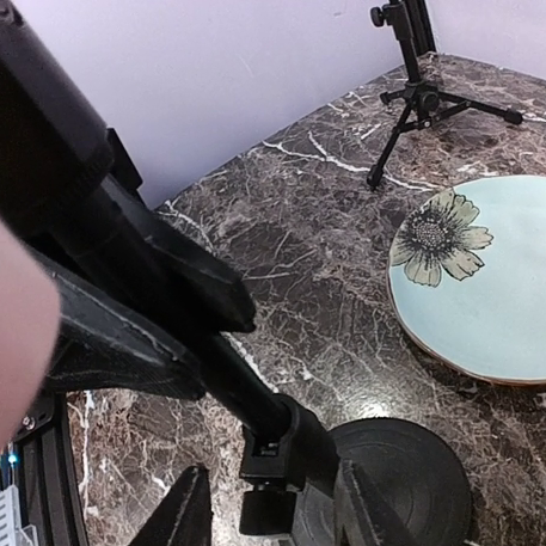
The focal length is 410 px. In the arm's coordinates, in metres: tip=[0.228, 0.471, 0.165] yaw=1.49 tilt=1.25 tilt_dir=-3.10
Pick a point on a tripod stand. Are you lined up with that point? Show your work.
Tripod stand: at (422, 96)
Where the gripper would land, going straight down: (288, 494)
Error right in the image ~ 0.135 m
Error up in the image ~ 0.378 m
Image right, in the arm's axes = (cos(yaw), sin(yaw)) = (cos(1.49), sin(1.49)) = (0.081, 0.997)
Image up, in the arm's axes = (-sin(yaw), cos(yaw)) = (-0.997, 0.081)
Move = error right * image right + error up * image up = 0.135 * (0.081, 0.997) + 0.378 * (-0.997, 0.081) = (-0.366, 0.165) m
Goal = tip + move = (0.228, 0.471) + (-0.366, 0.165) = (-0.138, 0.636) m
Distance to move = sqrt((-0.366)**2 + 0.165**2) = 0.401 m
Lined up (within 0.02 m)? 0.401 >= 0.02, so no
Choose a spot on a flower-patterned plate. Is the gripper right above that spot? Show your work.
Flower-patterned plate: at (517, 271)
Where the gripper would land, going straight down: (288, 494)
Error right in the image ~ 0.139 m
Error up in the image ~ 0.161 m
Image right, in the arm's axes = (cos(yaw), sin(yaw)) = (cos(1.49), sin(1.49)) = (0.081, 0.997)
Image up, in the arm's axes = (-sin(yaw), cos(yaw)) = (-0.997, 0.081)
Move = error right * image right + error up * image up = 0.139 * (0.081, 0.997) + 0.161 * (-0.997, 0.081) = (-0.149, 0.152) m
Goal = tip + move = (0.228, 0.471) + (-0.149, 0.152) = (0.079, 0.623) m
Distance to move = sqrt((-0.149)**2 + 0.152**2) = 0.213 m
Lined up (within 0.02 m)? 0.213 >= 0.02, so no
